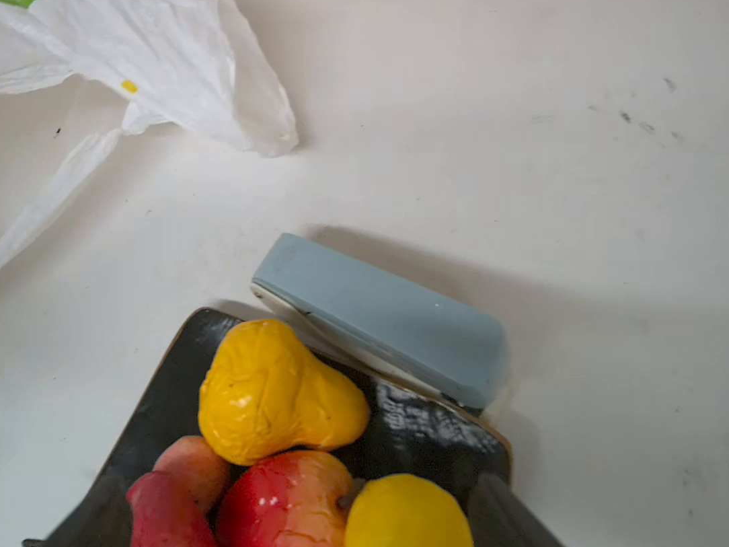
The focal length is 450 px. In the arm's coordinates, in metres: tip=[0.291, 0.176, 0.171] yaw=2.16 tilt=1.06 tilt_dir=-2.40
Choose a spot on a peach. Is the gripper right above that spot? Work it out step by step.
Peach: at (282, 519)
Going straight down, the gripper lands at: (363, 526)
Error right in the picture ~ -0.035 m
Error up in the picture ~ 0.003 m
Picture right, in the arm's axes = (cos(yaw), sin(yaw)) = (cos(2.16), sin(2.16)) = (-0.556, 0.831)
Picture up, in the arm's axes = (-sin(yaw), cos(yaw)) = (-0.831, -0.556)
Move = error right * picture right + error up * picture up = -0.035 * (-0.556, 0.831) + 0.003 * (-0.831, -0.556) = (0.017, -0.031) m
New position = tip + move = (0.291, 0.176) + (0.017, -0.031) = (0.308, 0.145) m
Distance to move = sqrt(0.017**2 + (-0.031)**2) = 0.035 m
Lined up (within 0.02 m)? 0.035 >= 0.02, so no
